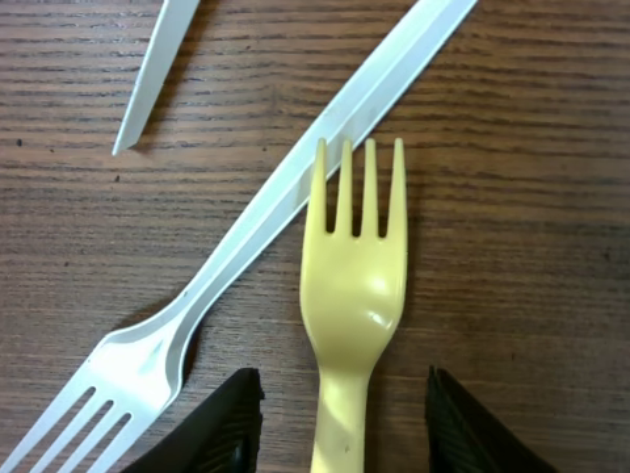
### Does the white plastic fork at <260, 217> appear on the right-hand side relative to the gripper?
No.

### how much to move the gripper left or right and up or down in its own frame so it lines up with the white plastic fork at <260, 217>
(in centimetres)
Left 2.0 centimetres; up 3.0 centimetres.

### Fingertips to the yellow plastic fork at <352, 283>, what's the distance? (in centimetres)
2.4 centimetres.

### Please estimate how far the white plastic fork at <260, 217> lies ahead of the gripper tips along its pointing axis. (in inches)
1.0 inches.

